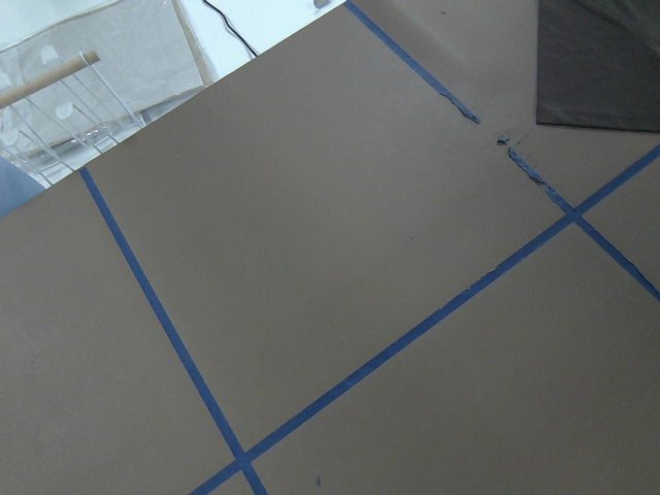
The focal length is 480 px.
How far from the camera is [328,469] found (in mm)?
431

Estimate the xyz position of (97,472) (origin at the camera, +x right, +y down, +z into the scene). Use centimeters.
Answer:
(-22.2, 21.2, 45.5)

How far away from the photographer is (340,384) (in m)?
0.457

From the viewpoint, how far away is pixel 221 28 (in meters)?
0.791

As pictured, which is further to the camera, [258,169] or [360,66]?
[360,66]

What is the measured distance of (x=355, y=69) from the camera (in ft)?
1.948

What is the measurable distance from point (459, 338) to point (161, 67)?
619 millimetres

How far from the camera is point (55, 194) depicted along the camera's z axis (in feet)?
1.909

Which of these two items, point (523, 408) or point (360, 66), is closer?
point (523, 408)

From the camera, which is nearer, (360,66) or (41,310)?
(41,310)

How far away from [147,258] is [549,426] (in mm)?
436

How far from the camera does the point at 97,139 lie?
28.39 inches

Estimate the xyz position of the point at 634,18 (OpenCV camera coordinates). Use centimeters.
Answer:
(36.1, -27.6, 56.5)

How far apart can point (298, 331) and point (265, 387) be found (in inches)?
2.44

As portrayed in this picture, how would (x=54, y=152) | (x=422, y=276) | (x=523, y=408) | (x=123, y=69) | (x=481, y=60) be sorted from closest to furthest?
(x=523, y=408) < (x=422, y=276) < (x=481, y=60) < (x=54, y=152) < (x=123, y=69)

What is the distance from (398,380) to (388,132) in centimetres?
27.8

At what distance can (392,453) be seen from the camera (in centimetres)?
42.9

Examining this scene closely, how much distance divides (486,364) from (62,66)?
1.859 feet

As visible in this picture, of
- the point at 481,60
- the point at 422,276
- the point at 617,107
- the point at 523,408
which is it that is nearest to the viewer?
the point at 523,408

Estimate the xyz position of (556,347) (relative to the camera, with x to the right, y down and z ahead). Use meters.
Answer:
(0.209, 0.090, 0.444)

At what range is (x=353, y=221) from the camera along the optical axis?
51.8cm

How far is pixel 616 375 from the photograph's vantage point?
42.8 centimetres

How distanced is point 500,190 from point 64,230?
496 millimetres
